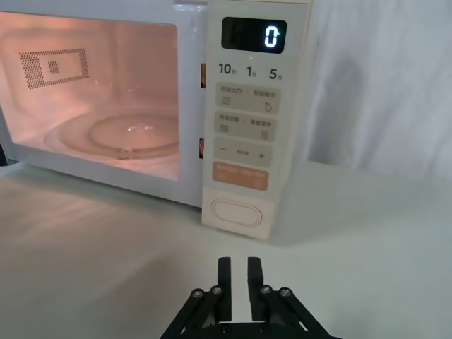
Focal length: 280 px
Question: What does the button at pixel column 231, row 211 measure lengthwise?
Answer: 5.6 cm

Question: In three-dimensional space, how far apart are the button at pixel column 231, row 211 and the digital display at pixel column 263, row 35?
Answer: 17.5 cm

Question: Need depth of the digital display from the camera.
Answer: 21.9 cm

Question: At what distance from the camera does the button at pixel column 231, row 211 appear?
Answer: 30.5 cm

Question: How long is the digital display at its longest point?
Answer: 5.1 cm

